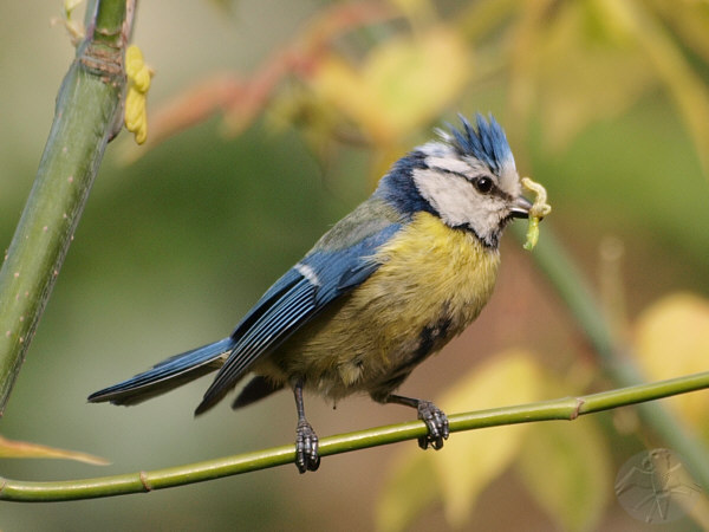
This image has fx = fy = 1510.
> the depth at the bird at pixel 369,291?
35.1 cm
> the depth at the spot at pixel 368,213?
37.3 cm
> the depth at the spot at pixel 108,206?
39.6 cm
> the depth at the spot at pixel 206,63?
45.6 cm
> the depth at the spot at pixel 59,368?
40.6 cm
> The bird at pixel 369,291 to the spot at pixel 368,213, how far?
2.9 cm
